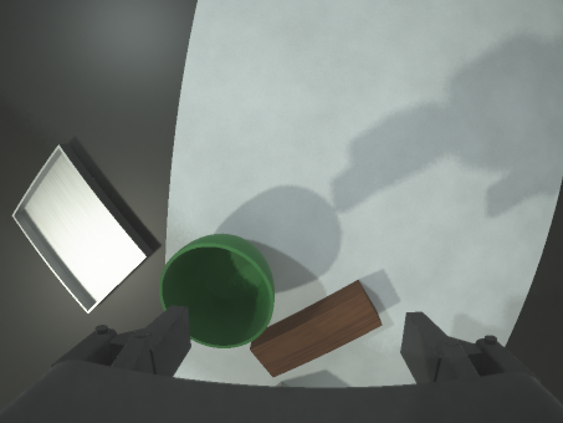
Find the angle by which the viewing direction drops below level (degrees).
76°
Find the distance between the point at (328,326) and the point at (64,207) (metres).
0.201 m
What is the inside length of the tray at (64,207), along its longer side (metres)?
0.095 m
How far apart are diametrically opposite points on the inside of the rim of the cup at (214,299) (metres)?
0.059 m
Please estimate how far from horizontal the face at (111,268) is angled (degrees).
0°
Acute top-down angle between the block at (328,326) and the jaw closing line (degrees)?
33°
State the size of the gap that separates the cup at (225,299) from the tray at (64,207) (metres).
0.029 m
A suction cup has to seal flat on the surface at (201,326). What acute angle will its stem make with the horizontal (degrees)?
6°
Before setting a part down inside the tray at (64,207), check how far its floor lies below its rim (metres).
0.009 m
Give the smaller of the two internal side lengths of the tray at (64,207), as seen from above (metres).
0.074 m
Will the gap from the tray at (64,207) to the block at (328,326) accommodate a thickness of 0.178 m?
No
